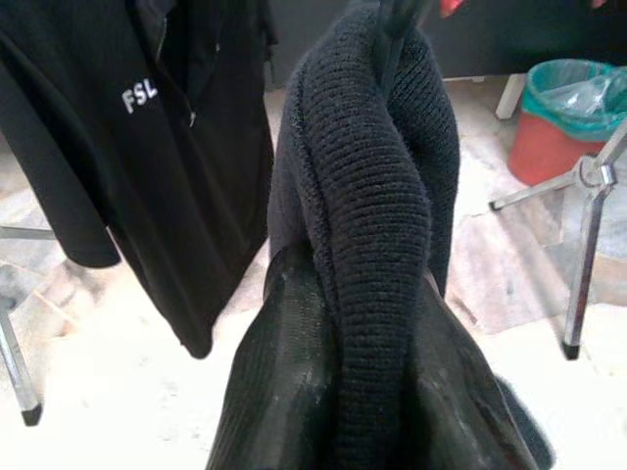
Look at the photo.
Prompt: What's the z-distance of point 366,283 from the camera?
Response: 0.06 m

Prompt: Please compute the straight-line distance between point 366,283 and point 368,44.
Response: 0.04 m

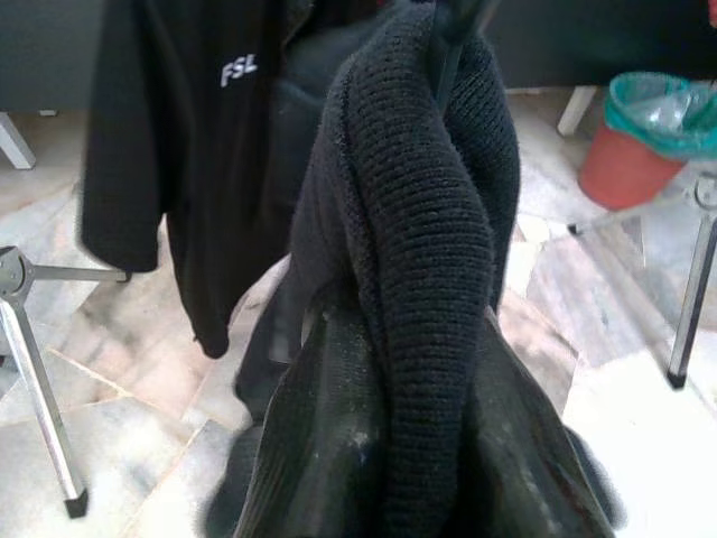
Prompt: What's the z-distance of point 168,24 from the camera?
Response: 0.32 m

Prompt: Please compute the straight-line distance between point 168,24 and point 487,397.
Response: 0.36 m

